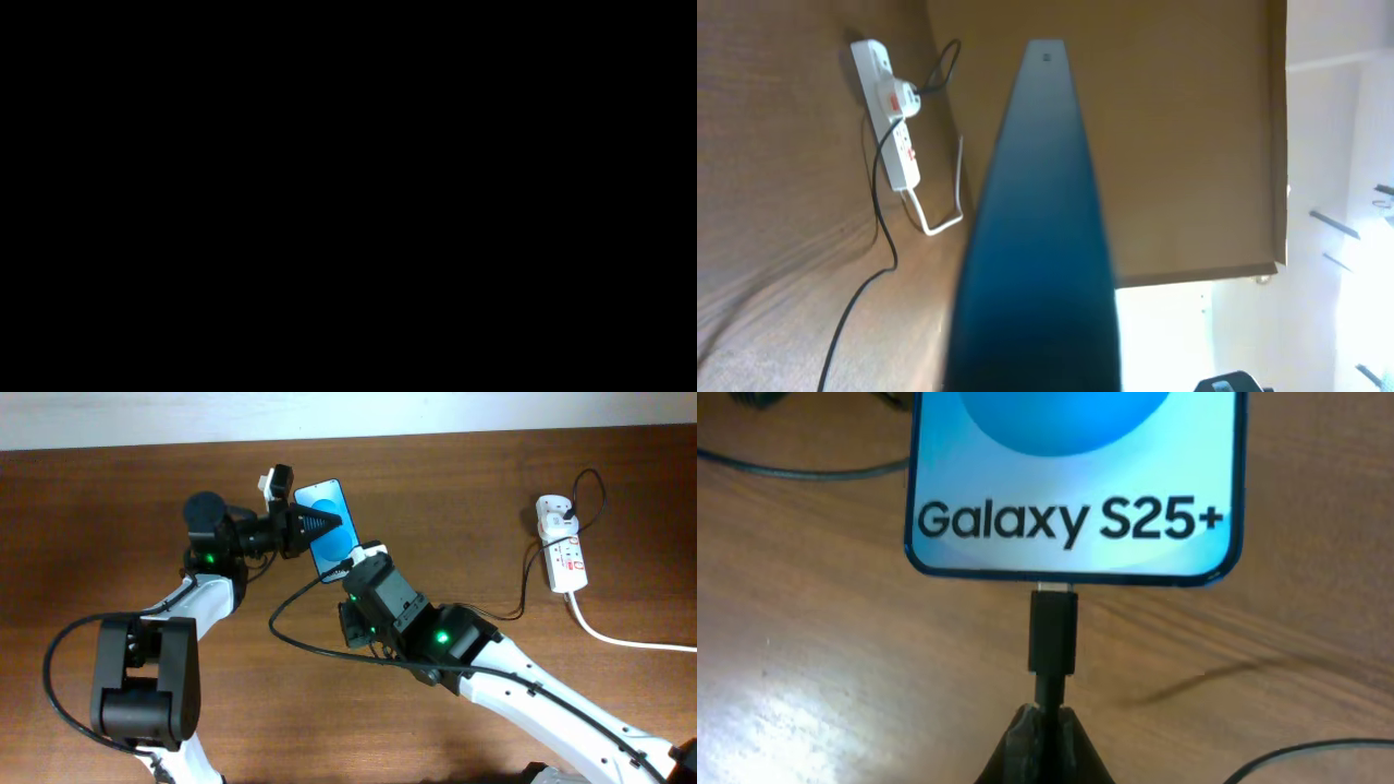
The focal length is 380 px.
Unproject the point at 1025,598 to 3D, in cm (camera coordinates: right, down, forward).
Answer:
(-1.6, 0.9, 32.0)

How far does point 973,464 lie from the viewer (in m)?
0.080

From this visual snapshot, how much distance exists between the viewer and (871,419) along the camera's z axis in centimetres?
40.7

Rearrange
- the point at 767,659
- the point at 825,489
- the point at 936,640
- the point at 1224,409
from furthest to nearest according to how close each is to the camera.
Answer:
the point at 825,489 > the point at 767,659 > the point at 936,640 > the point at 1224,409

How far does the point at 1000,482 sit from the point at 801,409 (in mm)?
481

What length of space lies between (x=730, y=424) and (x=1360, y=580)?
658 millimetres

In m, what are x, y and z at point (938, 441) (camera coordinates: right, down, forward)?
(-0.023, -0.032, 0.082)

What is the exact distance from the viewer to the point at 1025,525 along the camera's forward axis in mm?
77

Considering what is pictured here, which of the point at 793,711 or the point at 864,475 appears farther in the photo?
the point at 864,475

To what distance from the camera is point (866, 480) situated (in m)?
0.388

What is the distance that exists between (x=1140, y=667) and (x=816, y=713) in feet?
0.929

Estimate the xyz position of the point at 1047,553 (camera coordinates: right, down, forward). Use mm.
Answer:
(0, -7, 76)

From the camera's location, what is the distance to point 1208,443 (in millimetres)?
70

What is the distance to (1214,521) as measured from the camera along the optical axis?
70 mm

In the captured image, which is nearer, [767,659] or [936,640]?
[936,640]

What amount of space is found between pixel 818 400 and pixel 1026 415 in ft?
1.541

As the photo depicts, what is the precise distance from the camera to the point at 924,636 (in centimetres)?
33.3

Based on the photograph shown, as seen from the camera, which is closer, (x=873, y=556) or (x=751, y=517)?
(x=873, y=556)

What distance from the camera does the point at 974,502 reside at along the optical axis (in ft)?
0.264

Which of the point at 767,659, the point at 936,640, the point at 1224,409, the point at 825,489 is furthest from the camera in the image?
the point at 825,489

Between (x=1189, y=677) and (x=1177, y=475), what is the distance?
0.789 feet

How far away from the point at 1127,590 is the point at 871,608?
23.2 cm

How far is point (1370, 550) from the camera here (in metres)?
0.273
